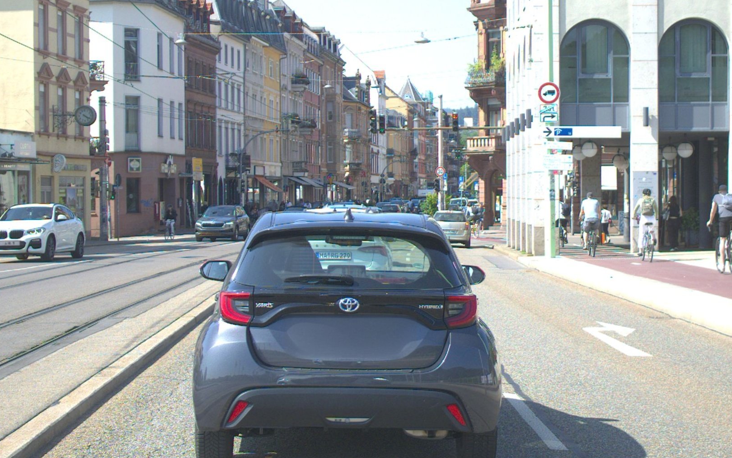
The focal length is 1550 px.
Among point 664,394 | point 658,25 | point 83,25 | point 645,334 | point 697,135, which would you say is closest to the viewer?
point 664,394

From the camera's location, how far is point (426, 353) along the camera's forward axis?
831 cm

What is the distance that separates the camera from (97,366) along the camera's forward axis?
45.0ft

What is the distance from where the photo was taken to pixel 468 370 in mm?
8320

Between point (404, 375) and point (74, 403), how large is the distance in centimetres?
353

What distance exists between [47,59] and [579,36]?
96.6 feet

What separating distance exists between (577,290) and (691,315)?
21.9 feet

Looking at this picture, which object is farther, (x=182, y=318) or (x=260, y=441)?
(x=182, y=318)

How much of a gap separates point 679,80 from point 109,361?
33.5m

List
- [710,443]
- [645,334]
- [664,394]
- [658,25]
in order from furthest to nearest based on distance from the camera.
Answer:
1. [658,25]
2. [645,334]
3. [664,394]
4. [710,443]

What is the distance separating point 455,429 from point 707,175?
153 ft

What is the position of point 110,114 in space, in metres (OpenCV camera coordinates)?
(-11.40, -5.08, 69.06)

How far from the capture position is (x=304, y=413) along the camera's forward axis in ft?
27.0

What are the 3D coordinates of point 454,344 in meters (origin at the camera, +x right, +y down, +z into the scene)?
(0.48, 0.62, 8.36)

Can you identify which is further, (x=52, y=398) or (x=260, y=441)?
(x=52, y=398)

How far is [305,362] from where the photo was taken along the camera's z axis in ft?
27.3

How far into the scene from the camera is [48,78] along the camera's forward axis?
66.6 metres

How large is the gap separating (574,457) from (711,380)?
15.5ft

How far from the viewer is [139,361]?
45.9 feet

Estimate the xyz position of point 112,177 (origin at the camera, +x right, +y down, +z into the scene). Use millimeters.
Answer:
(-12828, -2561, 78449)

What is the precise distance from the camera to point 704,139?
46.5m

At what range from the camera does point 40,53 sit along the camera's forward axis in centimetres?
6657

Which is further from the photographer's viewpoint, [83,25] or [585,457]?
[83,25]
